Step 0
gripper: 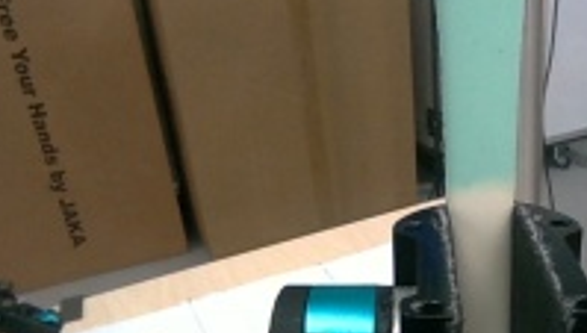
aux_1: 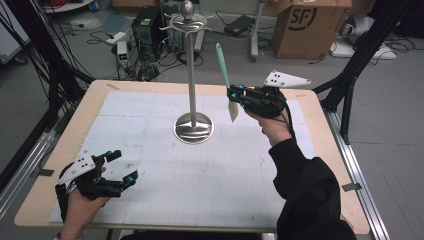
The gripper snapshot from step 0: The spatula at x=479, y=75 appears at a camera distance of 0.09 m.
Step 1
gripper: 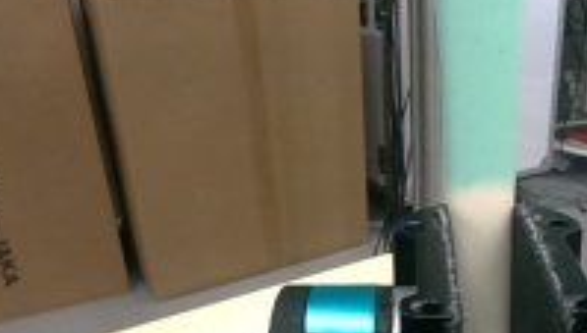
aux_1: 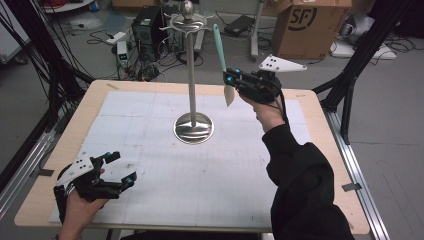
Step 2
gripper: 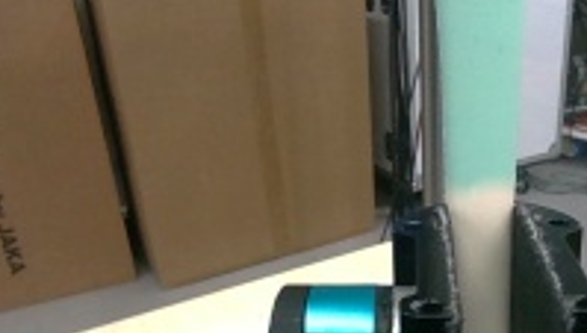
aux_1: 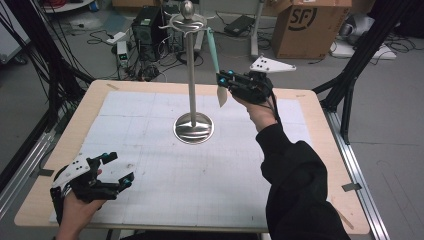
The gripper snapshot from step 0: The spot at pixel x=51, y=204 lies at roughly 2.00 m from the camera.
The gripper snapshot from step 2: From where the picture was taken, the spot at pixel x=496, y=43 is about 0.09 m away.
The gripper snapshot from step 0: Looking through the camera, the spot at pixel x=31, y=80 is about 1.90 m away.
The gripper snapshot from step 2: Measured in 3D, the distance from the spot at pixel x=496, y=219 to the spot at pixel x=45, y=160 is 1.96 m.
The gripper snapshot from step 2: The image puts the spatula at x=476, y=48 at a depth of 0.09 m.
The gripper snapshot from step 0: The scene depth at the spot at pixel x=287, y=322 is 0.08 m.
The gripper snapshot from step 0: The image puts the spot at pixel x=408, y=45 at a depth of 2.12 m.
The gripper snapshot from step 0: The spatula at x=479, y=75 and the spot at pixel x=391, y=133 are 2.12 m apart.
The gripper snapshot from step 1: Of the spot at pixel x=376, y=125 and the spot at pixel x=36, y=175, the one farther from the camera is the spot at pixel x=376, y=125.
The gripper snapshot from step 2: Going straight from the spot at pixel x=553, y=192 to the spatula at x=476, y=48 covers 2.52 m.
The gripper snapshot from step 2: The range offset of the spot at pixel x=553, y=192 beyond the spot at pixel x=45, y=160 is 0.48 m.
